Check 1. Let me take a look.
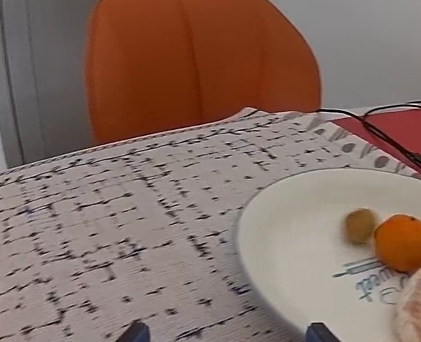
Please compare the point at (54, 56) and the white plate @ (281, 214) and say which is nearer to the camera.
the white plate @ (281, 214)

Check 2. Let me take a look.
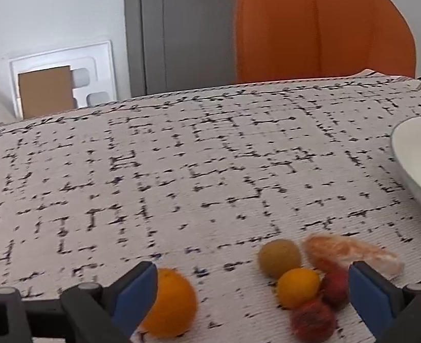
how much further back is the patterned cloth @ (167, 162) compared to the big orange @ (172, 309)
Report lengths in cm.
16 cm

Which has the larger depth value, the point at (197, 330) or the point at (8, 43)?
the point at (8, 43)

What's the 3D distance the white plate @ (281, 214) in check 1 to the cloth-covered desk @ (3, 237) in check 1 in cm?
22 cm

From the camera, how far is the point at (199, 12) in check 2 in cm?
157 cm

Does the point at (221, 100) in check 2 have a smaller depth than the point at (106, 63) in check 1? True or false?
true

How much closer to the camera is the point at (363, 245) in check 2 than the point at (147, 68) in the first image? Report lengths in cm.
47 cm

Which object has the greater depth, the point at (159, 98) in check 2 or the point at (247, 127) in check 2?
the point at (159, 98) in check 2

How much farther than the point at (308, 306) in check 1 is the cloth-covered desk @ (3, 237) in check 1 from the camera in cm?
7 cm

